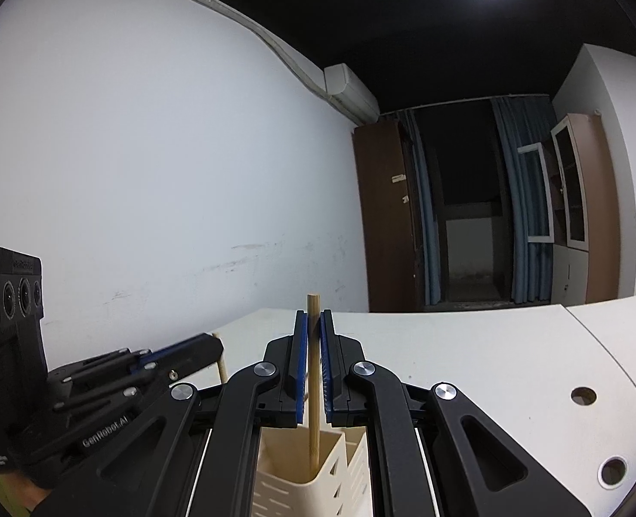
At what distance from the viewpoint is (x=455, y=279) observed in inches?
128.13

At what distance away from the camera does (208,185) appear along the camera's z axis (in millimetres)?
983

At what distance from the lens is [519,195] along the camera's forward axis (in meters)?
2.254

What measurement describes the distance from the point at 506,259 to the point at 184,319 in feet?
10.585

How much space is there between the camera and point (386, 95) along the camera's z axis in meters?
2.553

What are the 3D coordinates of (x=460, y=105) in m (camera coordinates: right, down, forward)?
(1.784, -1.885, 2.526)

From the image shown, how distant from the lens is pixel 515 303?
7.852ft

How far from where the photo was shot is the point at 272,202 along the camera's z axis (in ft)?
4.353

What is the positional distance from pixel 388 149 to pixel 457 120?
139.6 centimetres

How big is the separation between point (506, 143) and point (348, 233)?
2213 mm

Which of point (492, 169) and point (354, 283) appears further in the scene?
point (492, 169)

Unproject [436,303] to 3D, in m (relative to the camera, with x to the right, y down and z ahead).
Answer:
(1.455, 0.550, 2.993)

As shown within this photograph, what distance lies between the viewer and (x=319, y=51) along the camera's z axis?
1.807 metres

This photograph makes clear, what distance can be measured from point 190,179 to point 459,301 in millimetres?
3125

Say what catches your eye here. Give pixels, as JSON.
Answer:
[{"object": "darker wooden chopstick", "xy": [313, 421]}]

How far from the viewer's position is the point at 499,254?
115.96 inches

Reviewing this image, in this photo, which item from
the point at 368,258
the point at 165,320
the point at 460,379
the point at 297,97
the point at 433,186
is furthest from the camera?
the point at 433,186

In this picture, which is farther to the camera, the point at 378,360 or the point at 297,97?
the point at 297,97
